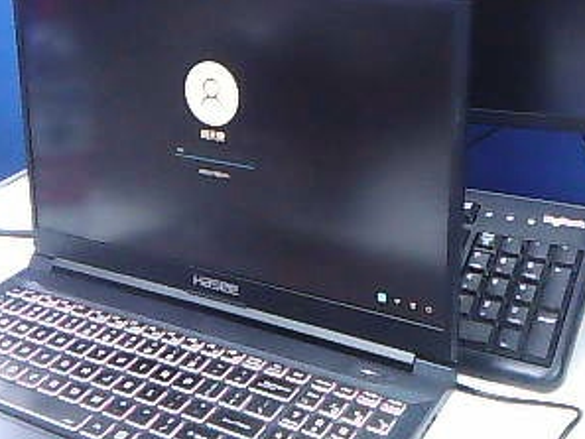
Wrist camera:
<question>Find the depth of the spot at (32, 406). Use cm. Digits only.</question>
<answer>57.3</answer>
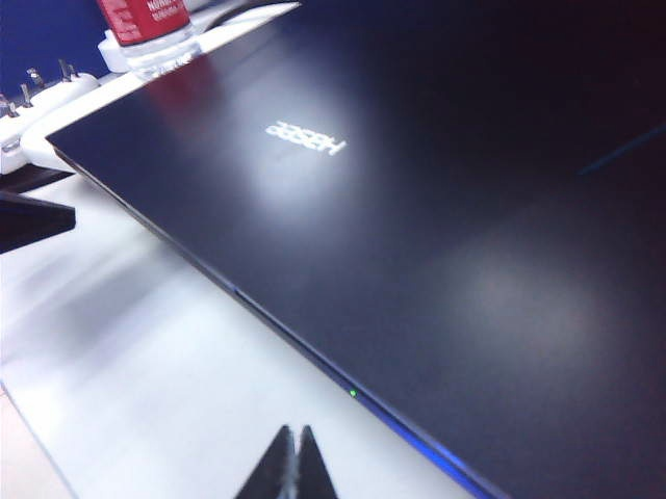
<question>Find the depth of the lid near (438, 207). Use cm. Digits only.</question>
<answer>16.5</answer>
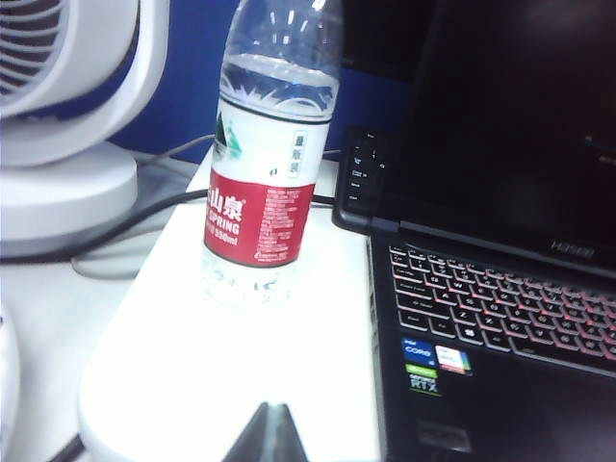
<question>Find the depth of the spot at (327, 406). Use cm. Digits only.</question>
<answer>21.0</answer>
